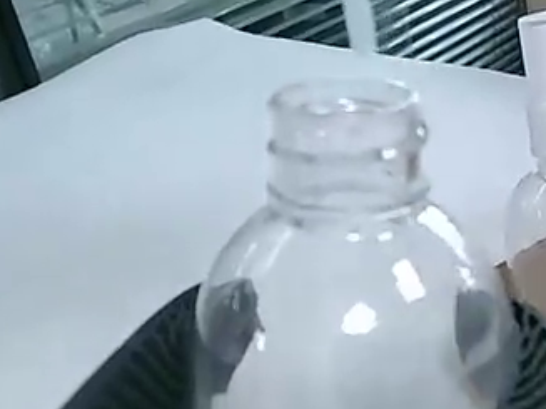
* **the spot at (192, 121) depth value:** 54.7 centimeters.
* **the spot at (354, 257) distance to camera:** 9.5 centimeters.
* **depth at the spot at (24, 32):** 68.7 centimeters.
* **distance the spot at (356, 164) to the spot at (192, 121):** 46.5 centimeters.
* **the spot at (149, 348) z distance from camera:** 10.8 centimeters.
